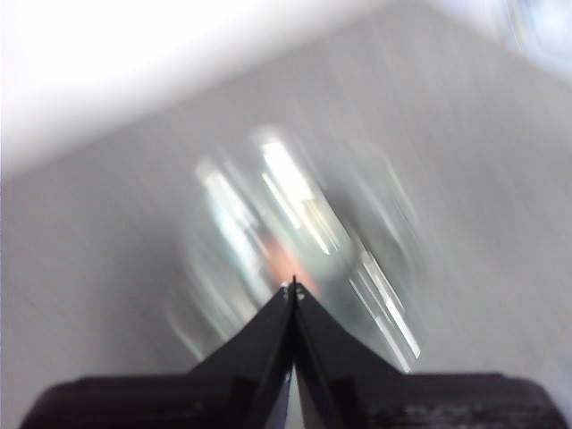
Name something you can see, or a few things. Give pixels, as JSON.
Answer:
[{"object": "egg", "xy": [284, 260]}, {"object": "lid", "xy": [296, 242]}]

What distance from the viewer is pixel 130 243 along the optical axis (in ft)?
1.948

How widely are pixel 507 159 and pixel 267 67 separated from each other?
0.467 m

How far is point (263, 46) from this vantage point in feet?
2.717

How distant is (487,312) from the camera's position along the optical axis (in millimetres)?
536

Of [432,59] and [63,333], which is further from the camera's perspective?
[432,59]

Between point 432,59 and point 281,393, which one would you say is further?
point 432,59

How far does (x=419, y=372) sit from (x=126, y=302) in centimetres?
38.5

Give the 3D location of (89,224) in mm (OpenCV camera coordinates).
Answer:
(-304, 15, 613)

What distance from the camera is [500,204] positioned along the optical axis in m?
0.635

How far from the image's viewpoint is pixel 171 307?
0.537m

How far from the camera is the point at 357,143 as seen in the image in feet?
2.300

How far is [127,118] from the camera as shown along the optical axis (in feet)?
2.395

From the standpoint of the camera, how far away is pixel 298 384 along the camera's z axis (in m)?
0.110

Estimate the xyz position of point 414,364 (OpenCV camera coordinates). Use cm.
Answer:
(14.9, 18.3, 50.0)

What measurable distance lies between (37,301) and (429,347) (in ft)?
1.684

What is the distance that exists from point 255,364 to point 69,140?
0.747 m

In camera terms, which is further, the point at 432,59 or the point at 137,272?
the point at 432,59
